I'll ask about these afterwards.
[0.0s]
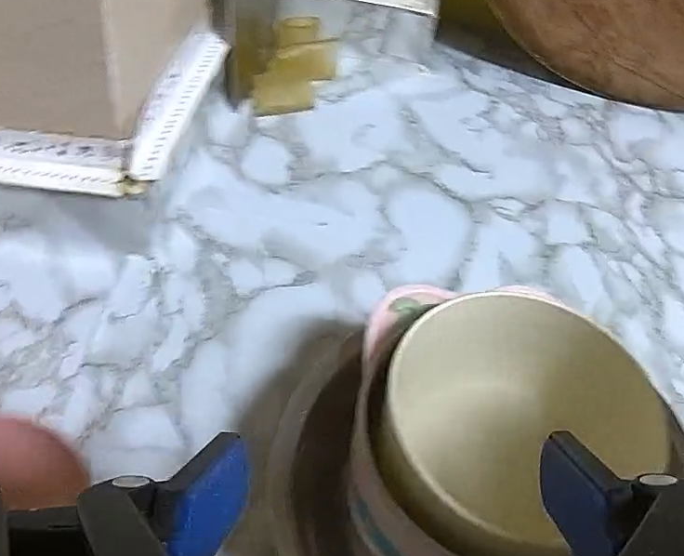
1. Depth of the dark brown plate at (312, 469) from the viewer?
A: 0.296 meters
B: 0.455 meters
A: 0.296 meters
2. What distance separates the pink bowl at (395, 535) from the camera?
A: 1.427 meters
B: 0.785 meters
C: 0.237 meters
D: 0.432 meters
C: 0.237 meters
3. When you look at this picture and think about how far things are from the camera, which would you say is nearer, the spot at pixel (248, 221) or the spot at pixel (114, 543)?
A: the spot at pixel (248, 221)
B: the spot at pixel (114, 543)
B: the spot at pixel (114, 543)
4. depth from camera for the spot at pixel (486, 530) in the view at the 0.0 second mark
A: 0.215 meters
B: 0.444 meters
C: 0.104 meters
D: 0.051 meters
A: 0.215 meters
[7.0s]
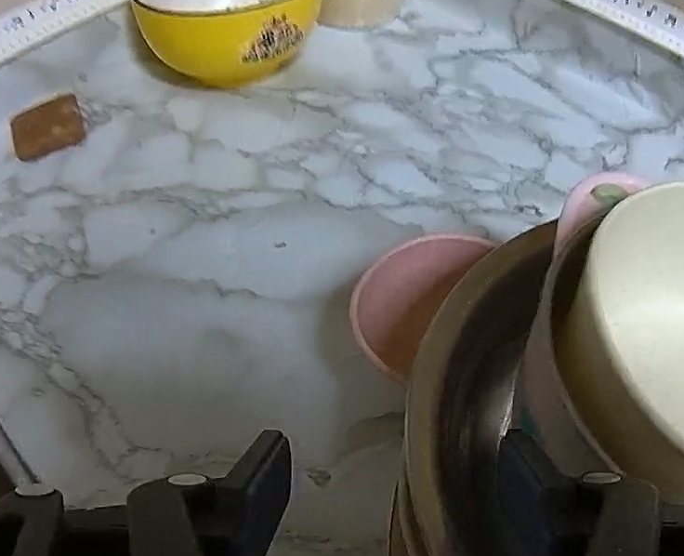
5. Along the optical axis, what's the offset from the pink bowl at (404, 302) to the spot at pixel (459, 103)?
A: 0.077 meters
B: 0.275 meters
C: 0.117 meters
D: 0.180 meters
D: 0.180 meters
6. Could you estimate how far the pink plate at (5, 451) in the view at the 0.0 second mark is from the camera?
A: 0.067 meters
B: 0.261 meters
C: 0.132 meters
B: 0.261 meters
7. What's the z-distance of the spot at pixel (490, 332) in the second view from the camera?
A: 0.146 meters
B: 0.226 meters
B: 0.226 meters
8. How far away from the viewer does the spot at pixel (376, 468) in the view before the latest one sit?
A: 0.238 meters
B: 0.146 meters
A: 0.238 meters
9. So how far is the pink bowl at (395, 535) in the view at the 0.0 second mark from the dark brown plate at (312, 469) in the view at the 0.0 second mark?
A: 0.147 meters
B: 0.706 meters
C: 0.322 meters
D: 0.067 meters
D: 0.067 meters
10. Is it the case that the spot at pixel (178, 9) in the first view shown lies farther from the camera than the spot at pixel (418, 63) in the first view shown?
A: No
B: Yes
A: No
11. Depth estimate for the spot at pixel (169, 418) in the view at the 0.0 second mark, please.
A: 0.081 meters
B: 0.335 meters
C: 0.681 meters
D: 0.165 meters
B: 0.335 meters
